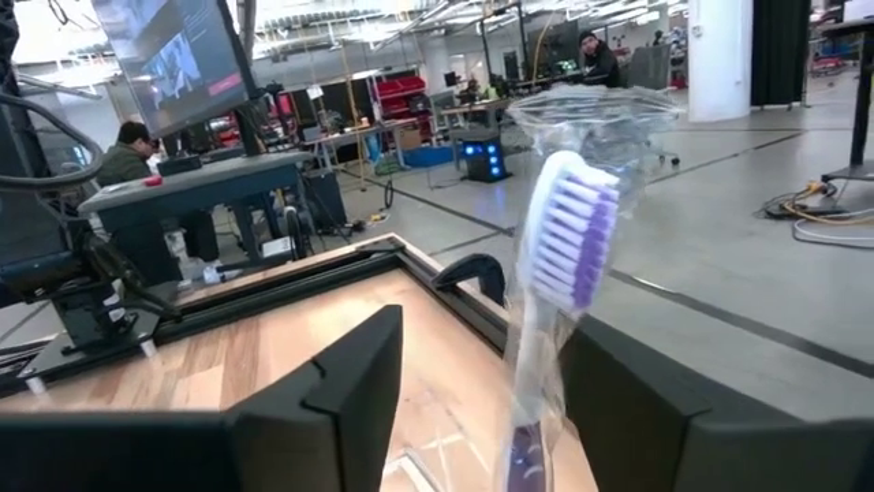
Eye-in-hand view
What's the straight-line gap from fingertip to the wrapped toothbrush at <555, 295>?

0.024 m.

